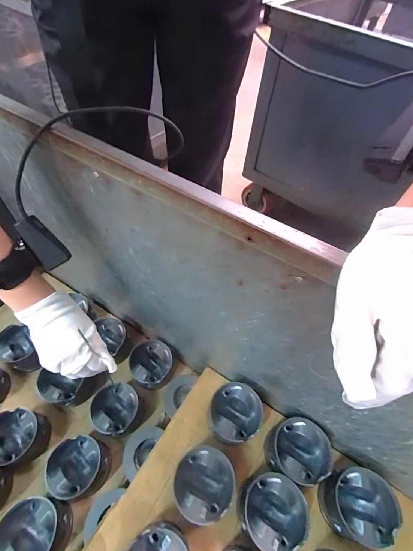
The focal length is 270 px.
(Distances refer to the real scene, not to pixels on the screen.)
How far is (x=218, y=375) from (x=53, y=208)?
1.414ft

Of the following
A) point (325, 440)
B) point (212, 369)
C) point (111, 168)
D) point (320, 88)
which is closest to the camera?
point (111, 168)

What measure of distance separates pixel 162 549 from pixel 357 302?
39.3 cm

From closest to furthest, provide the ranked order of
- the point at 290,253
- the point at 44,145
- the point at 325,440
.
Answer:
the point at 290,253 < the point at 44,145 < the point at 325,440

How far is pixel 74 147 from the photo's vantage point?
313mm

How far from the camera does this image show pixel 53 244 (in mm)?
358

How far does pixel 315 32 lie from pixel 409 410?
32.83 inches

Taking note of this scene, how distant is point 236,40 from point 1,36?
122.7 centimetres

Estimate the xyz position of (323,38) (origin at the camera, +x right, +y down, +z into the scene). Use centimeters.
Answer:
(28.8, -58.2, 66.3)

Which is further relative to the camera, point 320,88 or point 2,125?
point 320,88

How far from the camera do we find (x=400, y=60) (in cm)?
57.5

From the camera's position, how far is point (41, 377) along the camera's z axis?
54.0cm

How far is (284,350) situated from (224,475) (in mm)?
227

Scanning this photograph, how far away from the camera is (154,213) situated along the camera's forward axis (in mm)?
313

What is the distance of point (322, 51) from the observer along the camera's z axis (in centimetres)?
69.4

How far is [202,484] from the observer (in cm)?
40.7

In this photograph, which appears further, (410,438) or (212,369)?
(212,369)

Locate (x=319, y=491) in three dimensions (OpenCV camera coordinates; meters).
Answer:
(0.180, 0.345, 0.432)

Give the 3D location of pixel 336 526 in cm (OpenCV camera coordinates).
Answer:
(18.6, 35.9, 38.7)

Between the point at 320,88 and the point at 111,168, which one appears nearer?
the point at 111,168

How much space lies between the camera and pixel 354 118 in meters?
0.775

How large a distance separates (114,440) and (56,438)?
0.382 feet

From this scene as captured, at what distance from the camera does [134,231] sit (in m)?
0.365
